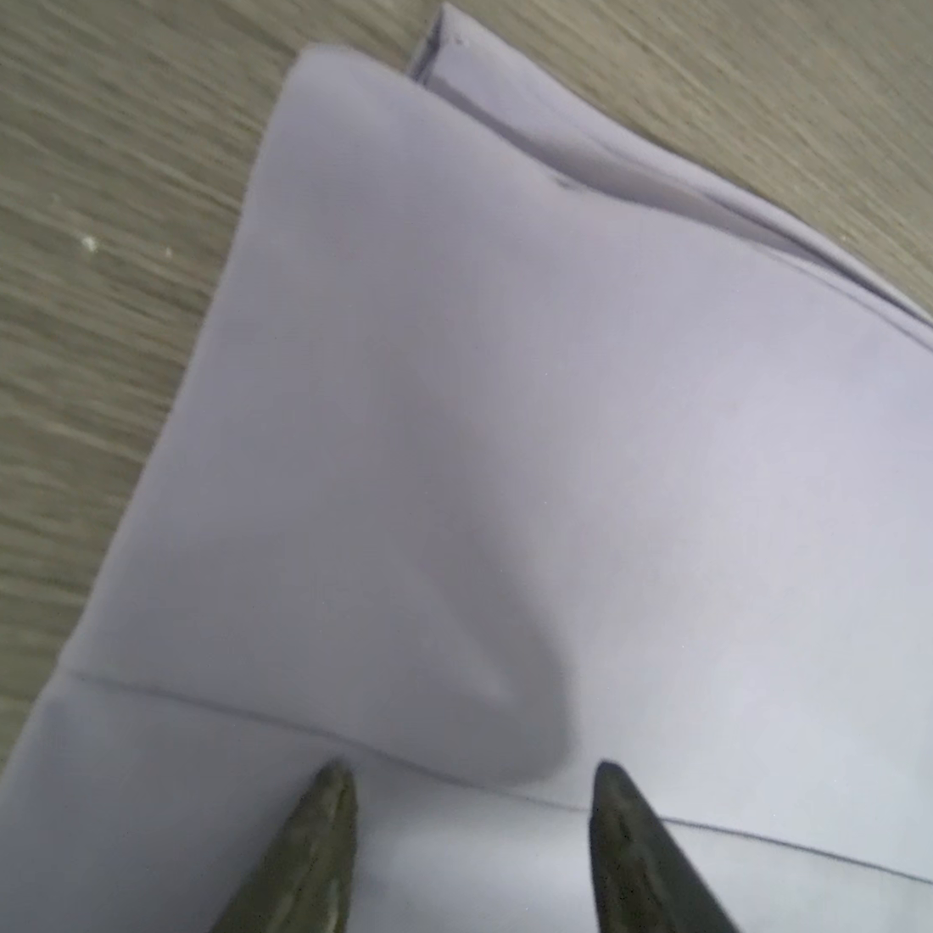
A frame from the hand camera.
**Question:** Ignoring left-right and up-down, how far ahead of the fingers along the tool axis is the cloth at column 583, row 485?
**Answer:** 1.5 inches

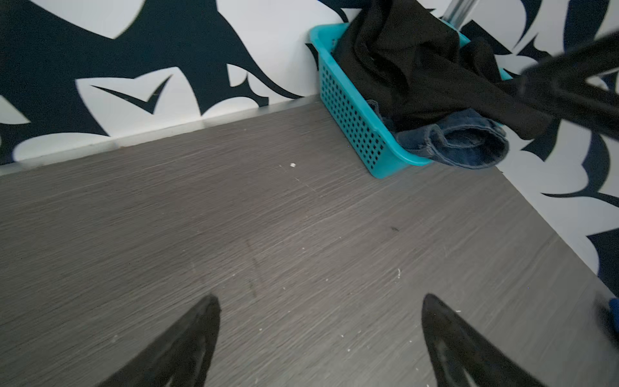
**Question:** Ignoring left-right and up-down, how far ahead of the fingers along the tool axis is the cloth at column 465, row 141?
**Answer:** 7.9 inches

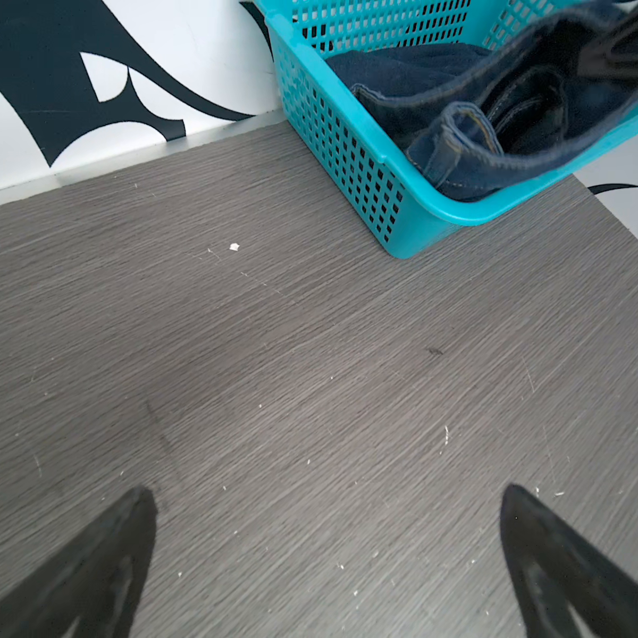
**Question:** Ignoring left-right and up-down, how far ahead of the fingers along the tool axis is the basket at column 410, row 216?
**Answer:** 7.6 inches

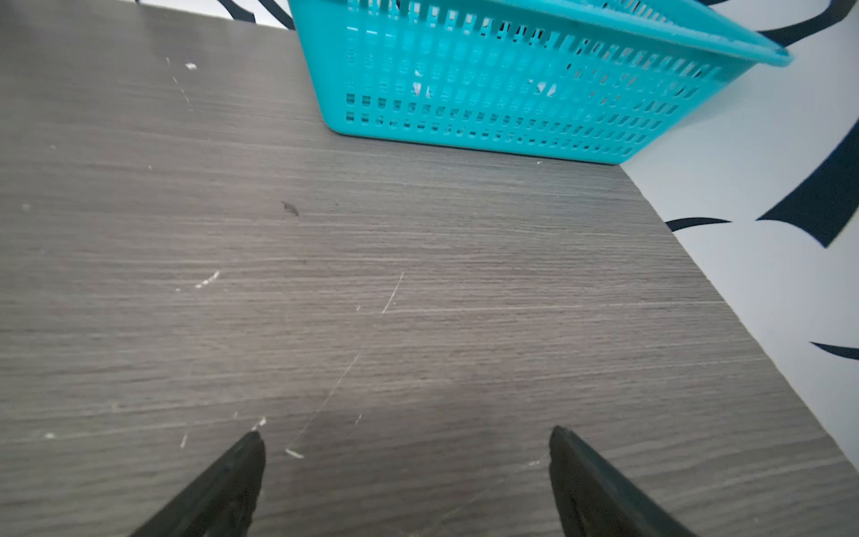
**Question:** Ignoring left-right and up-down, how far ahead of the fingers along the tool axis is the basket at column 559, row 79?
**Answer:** 7.0 inches

